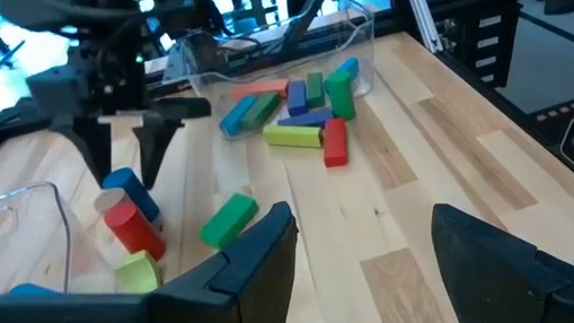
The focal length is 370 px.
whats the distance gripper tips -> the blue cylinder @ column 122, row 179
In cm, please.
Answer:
Looks like 34.3 cm.
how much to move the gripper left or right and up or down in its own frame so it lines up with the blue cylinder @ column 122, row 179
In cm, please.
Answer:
Shift 22.4 cm to the left and 9.0 cm down.
